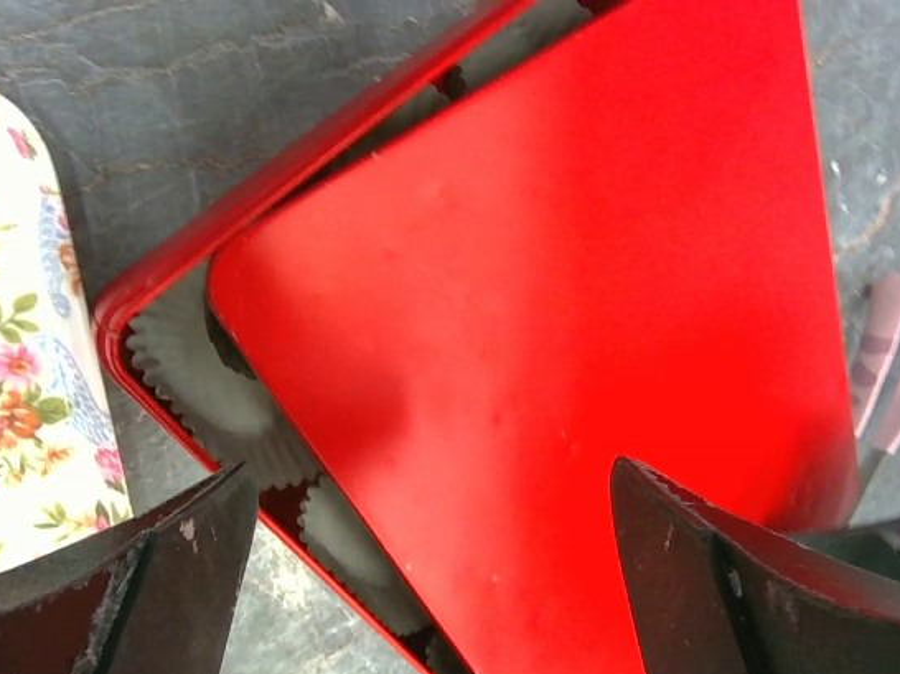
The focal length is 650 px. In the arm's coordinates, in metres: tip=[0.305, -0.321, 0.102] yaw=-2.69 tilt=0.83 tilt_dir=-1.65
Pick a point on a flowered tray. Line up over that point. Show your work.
Flowered tray: pixel (10, 452)
Going straight down, the gripper lands at: (395, 457)
Offset right in the image: about -0.090 m
Offset up in the image: about -0.003 m
Image right, in the arm's axes = (cos(yaw), sin(yaw)) = (cos(-2.69), sin(-2.69)) = (-0.900, -0.436)
Image up, in the arm's axes = (-sin(yaw), cos(yaw)) = (0.436, -0.900)
Move = offset right * image right + offset up * image up = -0.090 * (-0.900, -0.436) + (-0.003) * (0.436, -0.900) = (0.080, 0.042) m
Target = tip + move = (0.305, -0.321) + (0.080, 0.042) = (0.385, -0.279) m
Distance to move = sqrt(0.080^2 + 0.042^2) = 0.090 m
Lined up already (within 0.02 m)? 0.090 >= 0.02, so no
